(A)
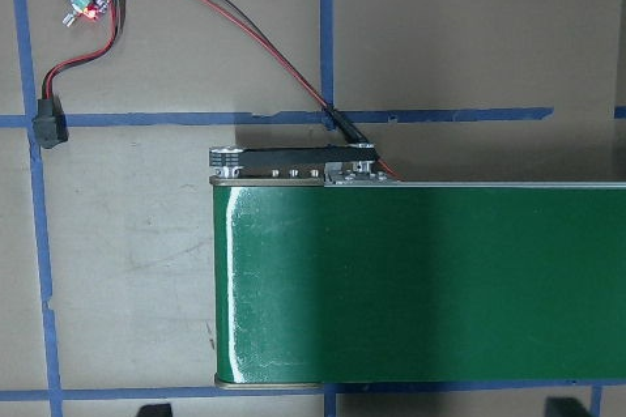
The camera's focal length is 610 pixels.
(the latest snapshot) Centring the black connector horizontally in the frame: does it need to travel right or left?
Right.

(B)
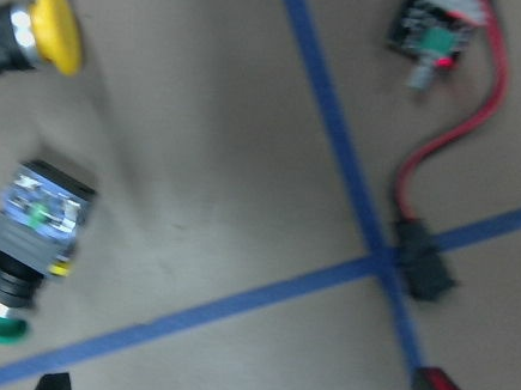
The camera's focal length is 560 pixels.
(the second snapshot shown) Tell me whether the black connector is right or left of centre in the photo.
Right.

